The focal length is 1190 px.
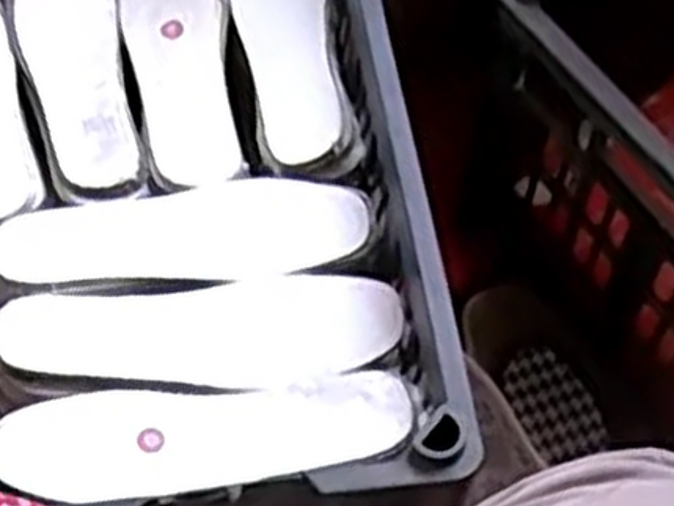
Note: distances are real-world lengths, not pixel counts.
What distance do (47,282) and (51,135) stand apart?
103 mm

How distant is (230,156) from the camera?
756 mm

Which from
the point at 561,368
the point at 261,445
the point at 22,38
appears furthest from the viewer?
the point at 561,368

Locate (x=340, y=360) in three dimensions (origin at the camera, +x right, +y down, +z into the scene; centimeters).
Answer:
(0.1, 6.0, 66.1)

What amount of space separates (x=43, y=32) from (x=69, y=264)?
7.45 inches

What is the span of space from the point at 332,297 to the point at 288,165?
105 millimetres

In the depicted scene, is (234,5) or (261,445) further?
(234,5)

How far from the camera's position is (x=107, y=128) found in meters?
0.762

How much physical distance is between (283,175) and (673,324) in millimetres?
266

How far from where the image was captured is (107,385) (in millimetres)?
646

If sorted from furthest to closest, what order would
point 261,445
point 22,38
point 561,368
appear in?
point 561,368, point 22,38, point 261,445

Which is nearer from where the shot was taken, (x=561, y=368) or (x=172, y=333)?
(x=172, y=333)

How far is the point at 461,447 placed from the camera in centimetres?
57.7

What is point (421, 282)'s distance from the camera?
648mm

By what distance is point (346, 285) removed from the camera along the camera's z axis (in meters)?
0.693

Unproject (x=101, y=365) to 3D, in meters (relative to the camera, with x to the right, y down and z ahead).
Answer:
(-0.133, 0.063, 0.660)

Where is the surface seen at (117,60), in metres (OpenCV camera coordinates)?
(-0.147, -0.128, 0.793)

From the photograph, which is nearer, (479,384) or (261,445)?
(261,445)

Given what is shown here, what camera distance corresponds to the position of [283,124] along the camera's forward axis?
0.767 meters

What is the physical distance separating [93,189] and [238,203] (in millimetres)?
92

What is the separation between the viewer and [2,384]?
0.674 m

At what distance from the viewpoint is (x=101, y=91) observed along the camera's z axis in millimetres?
774

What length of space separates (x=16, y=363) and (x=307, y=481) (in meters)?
0.192
